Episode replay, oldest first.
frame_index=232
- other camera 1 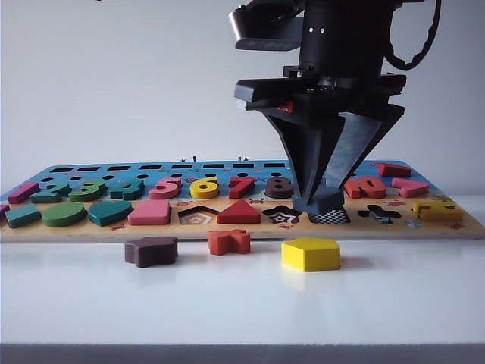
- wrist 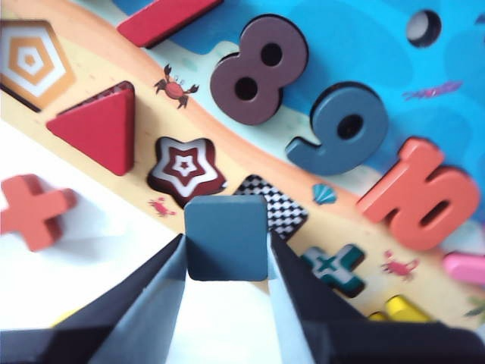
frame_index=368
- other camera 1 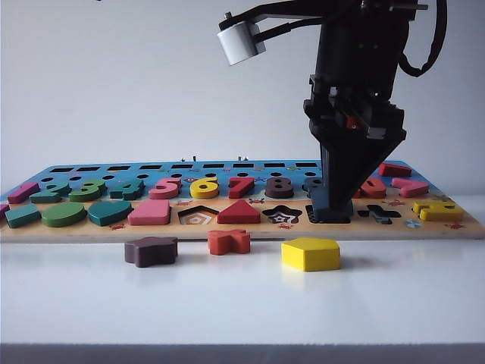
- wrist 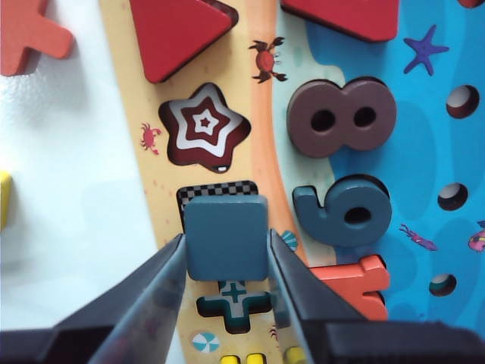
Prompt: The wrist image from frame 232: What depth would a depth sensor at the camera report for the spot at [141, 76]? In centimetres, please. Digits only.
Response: 14.0

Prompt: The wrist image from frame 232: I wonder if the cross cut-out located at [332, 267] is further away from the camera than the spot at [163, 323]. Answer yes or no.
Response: Yes

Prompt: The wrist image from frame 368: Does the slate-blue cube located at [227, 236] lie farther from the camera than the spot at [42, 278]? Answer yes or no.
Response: No

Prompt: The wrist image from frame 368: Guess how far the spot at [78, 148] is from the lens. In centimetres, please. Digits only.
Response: 14.1

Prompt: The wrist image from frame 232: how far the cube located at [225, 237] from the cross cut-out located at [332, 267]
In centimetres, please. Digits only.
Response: 8.0

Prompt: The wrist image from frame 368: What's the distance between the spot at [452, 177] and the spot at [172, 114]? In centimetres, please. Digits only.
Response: 12.0

